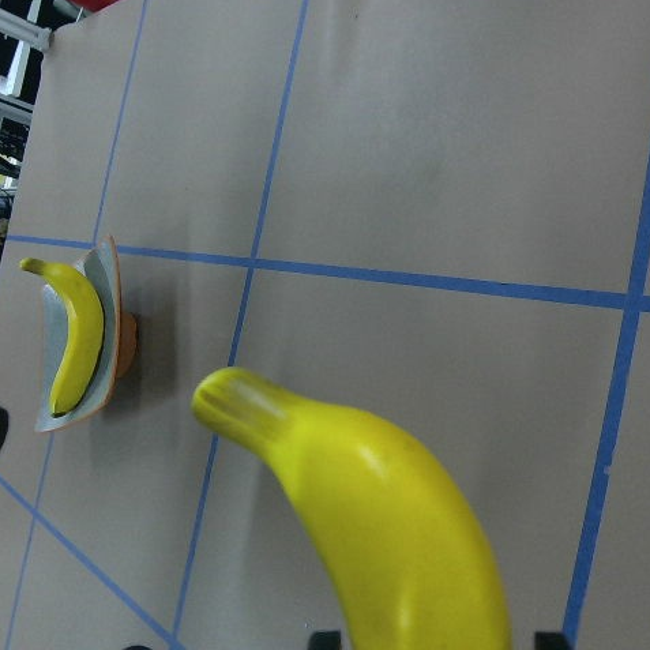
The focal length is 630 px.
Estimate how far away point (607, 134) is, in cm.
41.4
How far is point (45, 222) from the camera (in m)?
1.070
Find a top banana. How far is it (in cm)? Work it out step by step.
Position in the image: (398, 537)
Endpoints: (314, 543), (435, 461)
Apparent size = √((435 - 314)² + (543 - 461)²) = 146 px
Real size ≈ 3.5 cm
Depth = focal length · real size / apparent size = 630 · 3.5 / 146 = 15.1 cm
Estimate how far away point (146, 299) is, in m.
0.794
